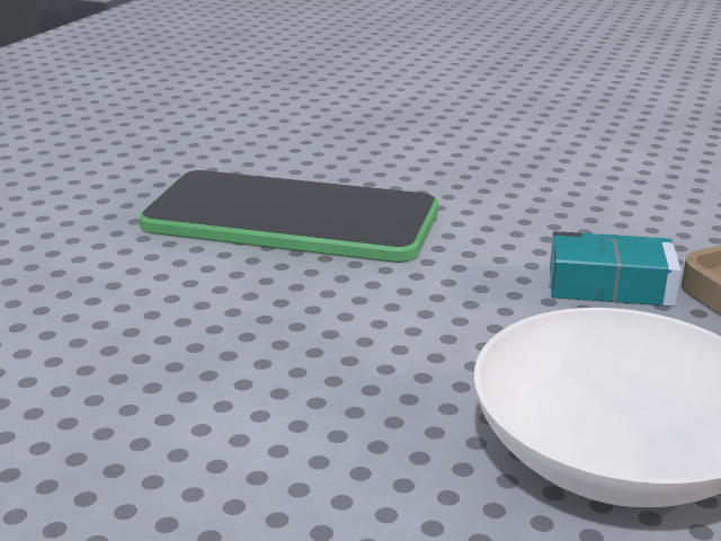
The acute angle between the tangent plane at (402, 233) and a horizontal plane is 0 degrees.
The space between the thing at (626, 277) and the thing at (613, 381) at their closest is 5.1 cm.
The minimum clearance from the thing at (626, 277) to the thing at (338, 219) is 6.2 cm.
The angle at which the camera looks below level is 28 degrees.
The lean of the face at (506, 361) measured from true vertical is 31 degrees.
